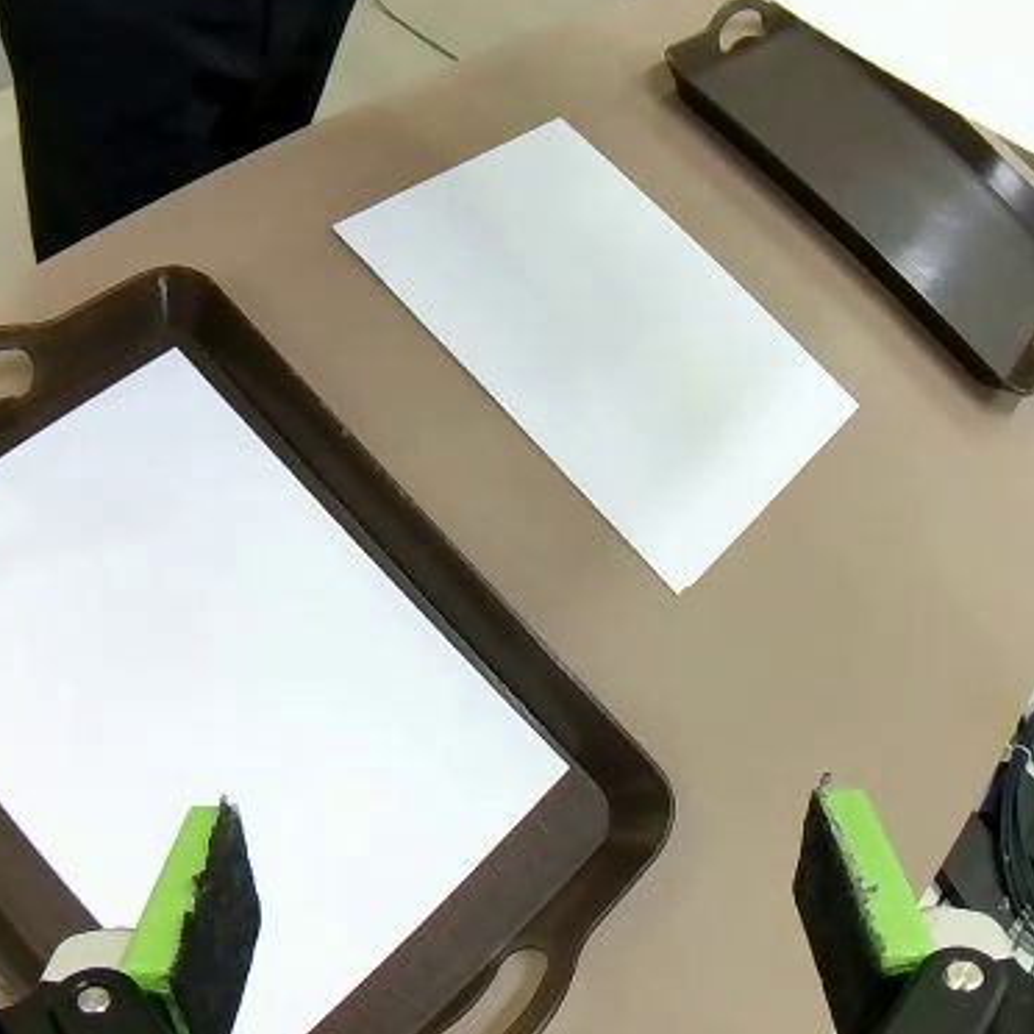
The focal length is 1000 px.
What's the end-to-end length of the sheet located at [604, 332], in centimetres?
Taking its longest dimension, the sheet located at [604, 332] measures about 29.4 cm.
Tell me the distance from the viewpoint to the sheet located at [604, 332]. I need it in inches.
The distance from the camera to the sheet located at [604, 332] is 24.0 in.
